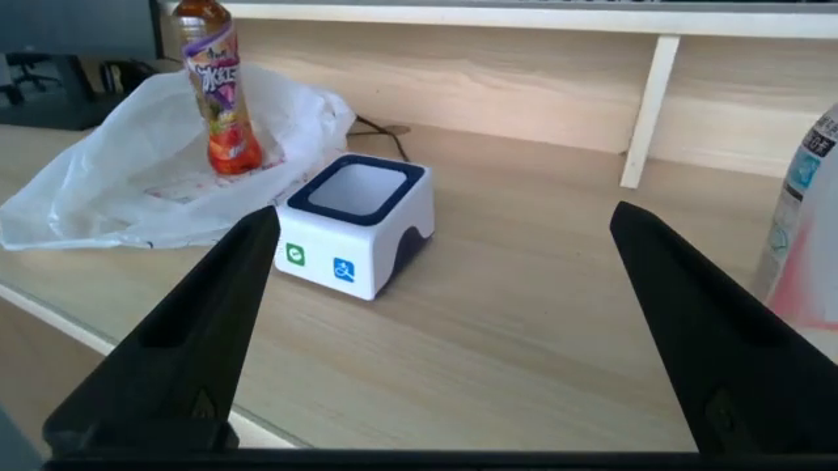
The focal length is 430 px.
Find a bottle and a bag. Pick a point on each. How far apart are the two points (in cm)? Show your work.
Bottle: pixel (228, 126), depth ≈ 52.3 cm
Bag: pixel (128, 190), depth ≈ 50.4 cm
Gap in the image plane ≈ 13.5 cm
Depth gap = 52.3 - 50.4 = 1.9 cm
Total distance = sqrt(gap in the image plane^2 + depth gap^2) = sqrt(13.5^2 + 1.9^2) = 13.6 cm
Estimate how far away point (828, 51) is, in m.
0.420
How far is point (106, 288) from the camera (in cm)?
36.6
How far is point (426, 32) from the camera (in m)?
0.620
